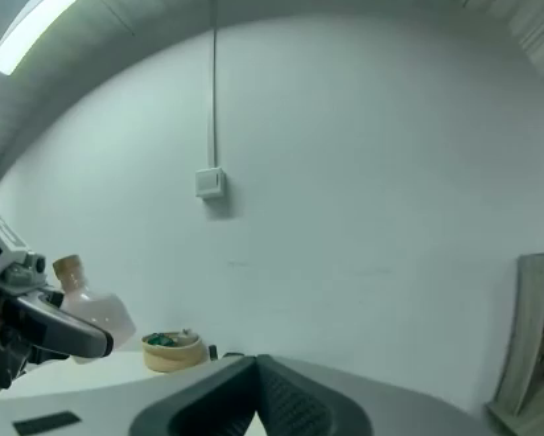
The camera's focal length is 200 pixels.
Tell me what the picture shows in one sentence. The picture shows a robot workspace in front of a pale wall, with a tilted bottle beside a robotic device, a round tan container on a white surface, and dark gripper fingers in the foreground.
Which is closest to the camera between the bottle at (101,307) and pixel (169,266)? bottle at (101,307)
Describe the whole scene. A wide-angle view shows a plain pale wall with a white switch box and a conduit running up to the ceiling, where a bright light is on. At the lower left, a pale bottle with a brownish top is tilted beside a robotic device, and a round tan container with a few items in it sits on a white surface. Dark gripper fingers reach in from the bottom edge, and a grey wooden-looking object stands at the right.
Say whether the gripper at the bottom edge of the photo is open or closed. The gripper's dark fingers look slightly open, with a narrow gap showing between them.
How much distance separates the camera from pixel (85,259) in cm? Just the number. 70.9
